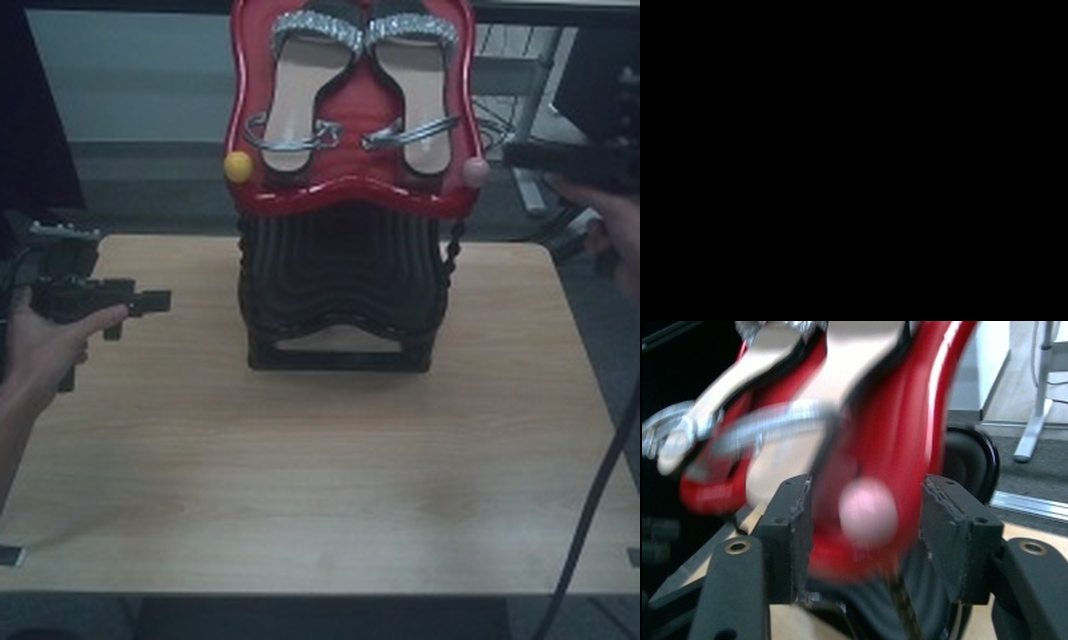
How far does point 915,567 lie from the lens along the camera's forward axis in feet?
1.238

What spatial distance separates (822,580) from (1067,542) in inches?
14.92

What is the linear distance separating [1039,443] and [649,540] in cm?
165.7

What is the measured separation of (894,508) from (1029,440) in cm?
157.6

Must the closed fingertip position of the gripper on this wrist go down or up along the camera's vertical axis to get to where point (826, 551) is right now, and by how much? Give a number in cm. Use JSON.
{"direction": "down", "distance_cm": 3.7}

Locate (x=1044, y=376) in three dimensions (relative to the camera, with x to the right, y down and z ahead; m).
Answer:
(0.920, -0.508, 1.436)

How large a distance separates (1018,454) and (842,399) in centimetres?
145.9

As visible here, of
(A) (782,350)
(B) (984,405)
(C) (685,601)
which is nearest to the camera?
(C) (685,601)

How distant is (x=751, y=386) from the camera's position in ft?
0.891

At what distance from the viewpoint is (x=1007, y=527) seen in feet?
1.607

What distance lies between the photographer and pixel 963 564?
0.076m

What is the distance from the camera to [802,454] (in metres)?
0.193

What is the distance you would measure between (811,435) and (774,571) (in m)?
0.132

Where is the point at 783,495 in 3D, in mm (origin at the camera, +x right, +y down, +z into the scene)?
(-22, 5, 87)

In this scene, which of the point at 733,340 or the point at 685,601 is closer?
the point at 685,601

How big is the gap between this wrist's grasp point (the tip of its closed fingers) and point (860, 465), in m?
0.091

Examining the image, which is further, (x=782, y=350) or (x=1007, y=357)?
(x=1007, y=357)

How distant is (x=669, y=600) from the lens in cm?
6.1

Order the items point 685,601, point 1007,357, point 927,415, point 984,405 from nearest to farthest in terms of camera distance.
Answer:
point 685,601 < point 927,415 < point 984,405 < point 1007,357

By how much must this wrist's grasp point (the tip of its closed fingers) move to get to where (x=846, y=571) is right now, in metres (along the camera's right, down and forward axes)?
(-0.009, 0.049, 0.062)

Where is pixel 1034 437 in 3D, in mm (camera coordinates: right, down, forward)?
(892, -216, 1476)

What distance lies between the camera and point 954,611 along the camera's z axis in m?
0.334

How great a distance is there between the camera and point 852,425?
208 mm

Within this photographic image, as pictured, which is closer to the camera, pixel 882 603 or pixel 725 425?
pixel 725 425

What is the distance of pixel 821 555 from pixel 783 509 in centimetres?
10.6

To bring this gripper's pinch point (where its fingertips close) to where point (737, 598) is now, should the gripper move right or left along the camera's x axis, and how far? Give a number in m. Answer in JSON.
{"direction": "left", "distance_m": 0.026}

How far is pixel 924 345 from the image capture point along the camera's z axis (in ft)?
0.693
